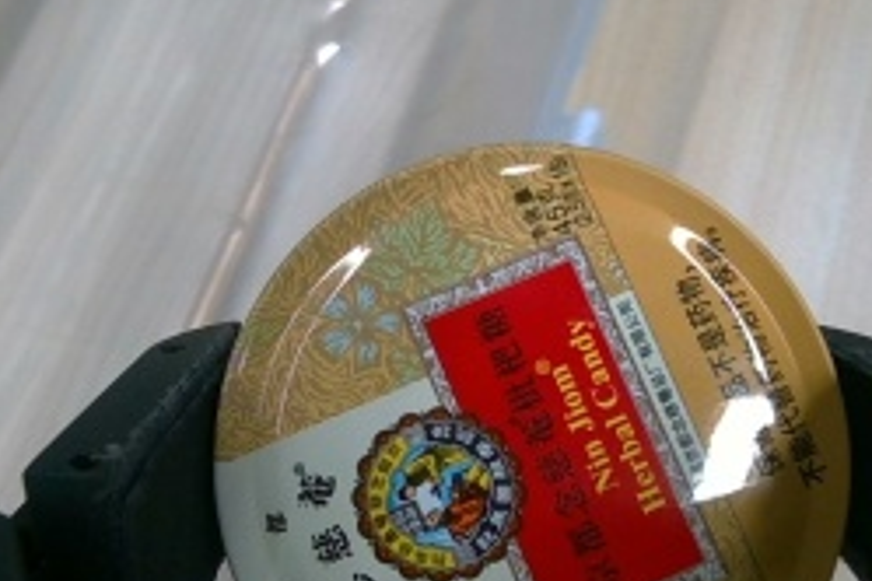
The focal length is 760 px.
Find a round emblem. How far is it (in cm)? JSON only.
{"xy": [439, 491], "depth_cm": 7.7}
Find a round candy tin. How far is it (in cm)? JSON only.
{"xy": [530, 470], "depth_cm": 7.7}
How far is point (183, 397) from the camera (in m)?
0.078
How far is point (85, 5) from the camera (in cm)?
25.2
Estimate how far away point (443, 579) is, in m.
0.077
